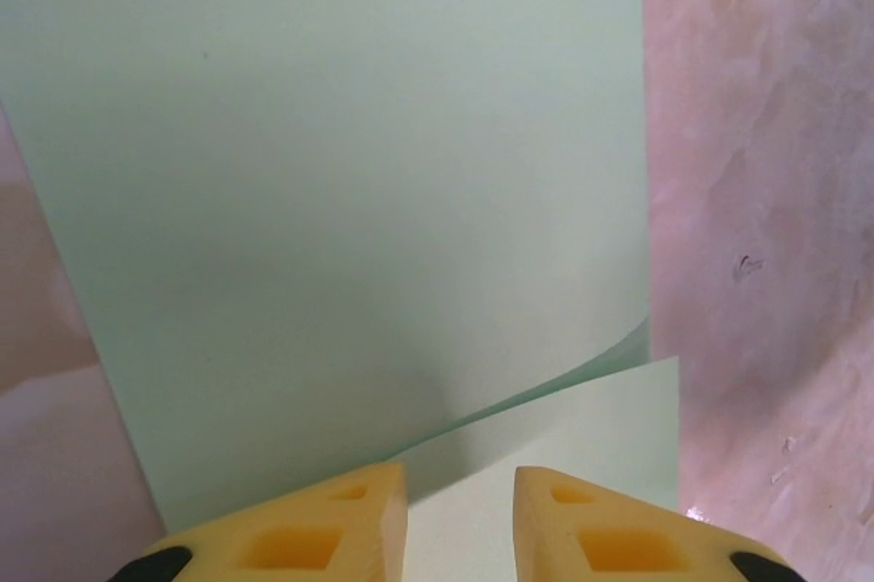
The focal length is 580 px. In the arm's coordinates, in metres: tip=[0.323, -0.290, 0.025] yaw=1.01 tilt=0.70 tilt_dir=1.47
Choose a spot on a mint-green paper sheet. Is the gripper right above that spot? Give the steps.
Mint-green paper sheet: pixel (335, 160)
Going straight down, the gripper lands at: (427, 468)
Offset right in the picture ≈ -0.016 m
Offset up in the picture ≈ 0.052 m
Picture right, in the arm's axes = (cos(yaw), sin(yaw)) = (cos(1.01), sin(1.01)) = (0.532, 0.847)
Picture up, in the arm's axes = (-sin(yaw), cos(yaw)) = (-0.847, 0.532)
Move = offset right × picture right + offset up × picture up = -0.016 × (0.532, 0.847) + 0.052 × (-0.847, 0.532) = (-0.053, 0.014) m
New position = tip + move = (0.323, -0.290) + (-0.053, 0.014) = (0.270, -0.276) m
Distance to move = √((-0.053)² + 0.014²) = 0.055 m
Lined up (within 0.02 m)? 0.055 ≥ 0.02, so no
